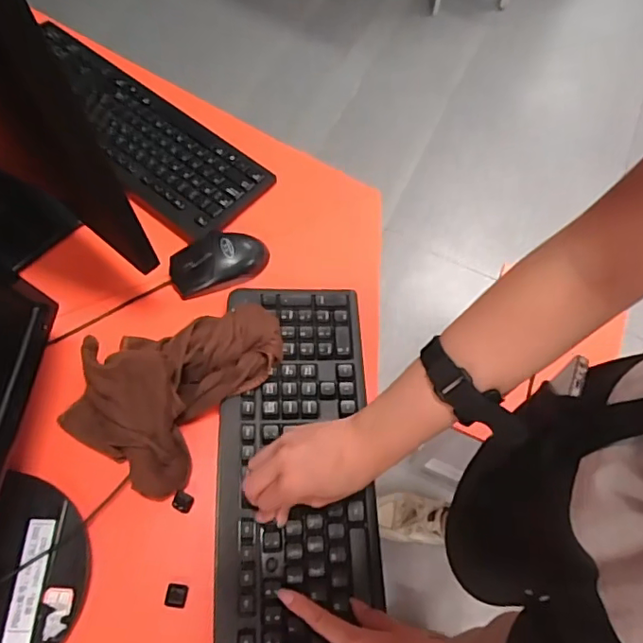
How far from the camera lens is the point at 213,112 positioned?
2.408 feet

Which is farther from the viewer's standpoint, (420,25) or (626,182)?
(420,25)

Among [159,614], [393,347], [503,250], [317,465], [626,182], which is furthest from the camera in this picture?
[503,250]

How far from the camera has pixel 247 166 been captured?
679 mm

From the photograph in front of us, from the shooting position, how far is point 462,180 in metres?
1.879

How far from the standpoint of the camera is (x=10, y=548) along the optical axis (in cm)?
47.3

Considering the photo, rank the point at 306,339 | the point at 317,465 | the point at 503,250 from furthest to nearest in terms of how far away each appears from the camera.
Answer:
the point at 503,250 → the point at 306,339 → the point at 317,465

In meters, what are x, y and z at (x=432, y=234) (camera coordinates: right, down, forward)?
(0.352, -0.277, 1.709)

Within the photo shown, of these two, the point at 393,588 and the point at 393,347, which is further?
the point at 393,347

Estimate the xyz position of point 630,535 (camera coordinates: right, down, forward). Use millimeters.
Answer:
(181, 126, 317)

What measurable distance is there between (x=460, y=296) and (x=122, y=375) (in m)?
1.341

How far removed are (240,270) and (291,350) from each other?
11.9cm

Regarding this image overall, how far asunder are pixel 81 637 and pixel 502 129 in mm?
2038

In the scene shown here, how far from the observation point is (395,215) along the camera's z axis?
1.703 metres

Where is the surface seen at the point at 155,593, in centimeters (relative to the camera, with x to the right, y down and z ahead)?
(-14.4, 23.6, 47.0)

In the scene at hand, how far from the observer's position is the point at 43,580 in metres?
0.463

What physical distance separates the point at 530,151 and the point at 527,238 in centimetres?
37.8

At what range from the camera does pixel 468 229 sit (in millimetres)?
1813

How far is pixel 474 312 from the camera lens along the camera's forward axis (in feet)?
1.229

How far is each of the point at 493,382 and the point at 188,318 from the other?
0.343 m

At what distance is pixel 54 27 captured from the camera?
0.798 metres

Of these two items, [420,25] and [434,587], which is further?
[420,25]

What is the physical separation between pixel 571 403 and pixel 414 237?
4.191 ft
